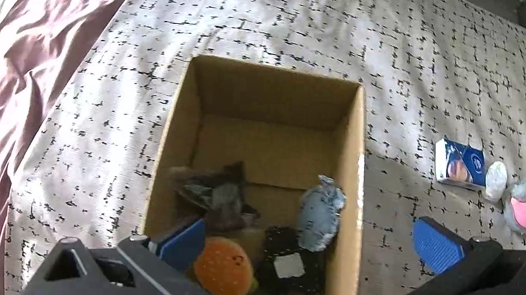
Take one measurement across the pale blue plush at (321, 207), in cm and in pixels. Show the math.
Physical size ≈ 6.7 cm
Opposite edges: (310, 251), (329, 177)
Size in the image = √((329 − 310)² + (251 − 177)²) = 76 px
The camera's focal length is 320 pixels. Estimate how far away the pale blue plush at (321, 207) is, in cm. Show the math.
Distance = focal length × physical size / size in the image = 320 × 6.7 / 76 = 28.2 cm
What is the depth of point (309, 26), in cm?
41.2
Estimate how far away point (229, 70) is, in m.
0.264
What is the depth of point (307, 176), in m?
0.320
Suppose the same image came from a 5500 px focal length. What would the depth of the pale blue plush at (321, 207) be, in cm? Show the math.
Distance = focal length × physical size / size in the image = 5500 × 6.7 / 76 = 484.9 cm
